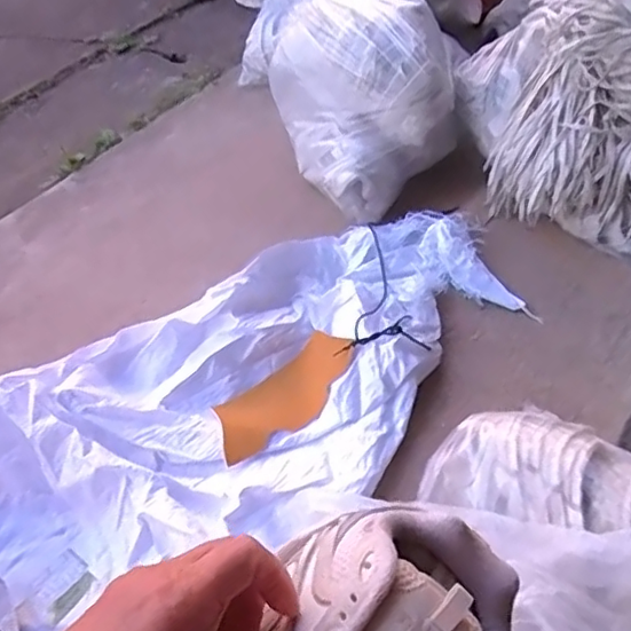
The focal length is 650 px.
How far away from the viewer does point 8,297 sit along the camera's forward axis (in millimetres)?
1200

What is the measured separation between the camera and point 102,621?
0.288 metres

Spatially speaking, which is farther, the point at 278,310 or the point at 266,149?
the point at 266,149

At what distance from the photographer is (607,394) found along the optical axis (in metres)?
0.920

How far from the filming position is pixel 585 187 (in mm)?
1044

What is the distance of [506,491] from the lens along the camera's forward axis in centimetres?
72.6

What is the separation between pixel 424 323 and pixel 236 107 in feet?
2.930

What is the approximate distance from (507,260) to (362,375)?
379 millimetres

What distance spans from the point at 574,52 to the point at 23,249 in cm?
107.3

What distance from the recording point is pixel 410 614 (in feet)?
1.005

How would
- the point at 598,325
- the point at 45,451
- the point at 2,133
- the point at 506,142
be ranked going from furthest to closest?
the point at 2,133, the point at 506,142, the point at 598,325, the point at 45,451

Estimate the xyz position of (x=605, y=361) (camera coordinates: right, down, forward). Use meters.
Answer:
(0.429, 0.068, 0.955)

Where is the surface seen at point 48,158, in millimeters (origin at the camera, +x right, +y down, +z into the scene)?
(-620, -365, 1517)

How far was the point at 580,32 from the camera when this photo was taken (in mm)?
1043

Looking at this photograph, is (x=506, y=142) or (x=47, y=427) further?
(x=506, y=142)

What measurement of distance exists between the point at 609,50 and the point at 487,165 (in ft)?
0.837

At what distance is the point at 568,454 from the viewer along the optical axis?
2.335ft

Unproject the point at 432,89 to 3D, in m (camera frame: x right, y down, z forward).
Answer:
(0.207, -0.400, 1.148)

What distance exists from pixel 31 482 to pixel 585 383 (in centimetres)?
78.8

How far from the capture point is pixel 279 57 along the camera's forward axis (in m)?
1.323

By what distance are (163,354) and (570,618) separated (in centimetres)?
67.0

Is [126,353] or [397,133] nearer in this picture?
[126,353]

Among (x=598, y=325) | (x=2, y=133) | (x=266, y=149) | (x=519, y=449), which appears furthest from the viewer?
(x=2, y=133)
